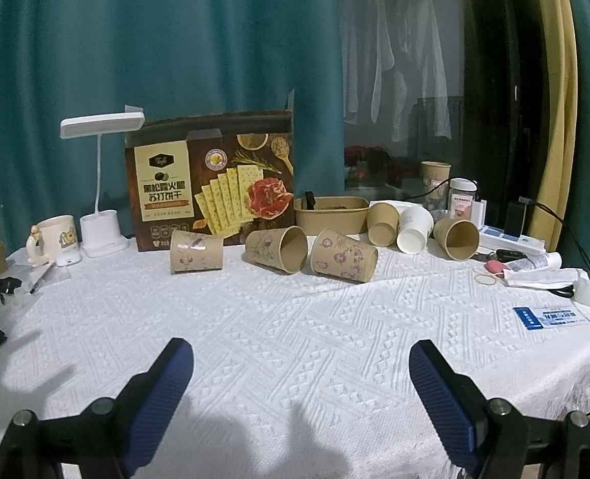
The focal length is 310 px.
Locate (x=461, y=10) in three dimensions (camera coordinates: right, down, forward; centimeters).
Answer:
(74.0, -104.5, 97.1)

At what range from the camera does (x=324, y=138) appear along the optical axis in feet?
2.167

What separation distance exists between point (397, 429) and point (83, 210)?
0.779m

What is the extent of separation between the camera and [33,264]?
48.6 cm

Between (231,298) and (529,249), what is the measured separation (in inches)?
21.60

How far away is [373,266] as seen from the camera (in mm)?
453

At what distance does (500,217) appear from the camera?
1046mm

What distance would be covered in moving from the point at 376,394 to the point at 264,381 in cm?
10.6

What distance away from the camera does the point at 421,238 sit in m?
0.526

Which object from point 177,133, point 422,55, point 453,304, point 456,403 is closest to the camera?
point 456,403

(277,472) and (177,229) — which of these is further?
(177,229)

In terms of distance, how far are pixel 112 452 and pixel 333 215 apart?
61.2 cm

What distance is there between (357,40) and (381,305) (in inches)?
48.42

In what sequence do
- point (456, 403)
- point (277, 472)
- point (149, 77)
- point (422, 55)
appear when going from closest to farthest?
point (456, 403) < point (277, 472) < point (149, 77) < point (422, 55)

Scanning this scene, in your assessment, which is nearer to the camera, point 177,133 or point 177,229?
point 177,133

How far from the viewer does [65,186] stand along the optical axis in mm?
615

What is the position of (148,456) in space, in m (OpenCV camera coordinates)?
(-0.042, 0.060, 0.064)

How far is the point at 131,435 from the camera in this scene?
0.194 ft

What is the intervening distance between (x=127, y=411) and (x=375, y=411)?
0.227 meters

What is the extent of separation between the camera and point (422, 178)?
720 millimetres

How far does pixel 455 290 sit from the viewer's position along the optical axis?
41.0 cm

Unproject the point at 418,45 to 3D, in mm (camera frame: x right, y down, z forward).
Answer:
(596, -959, 1228)

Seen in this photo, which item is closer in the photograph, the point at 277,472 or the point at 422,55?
the point at 277,472
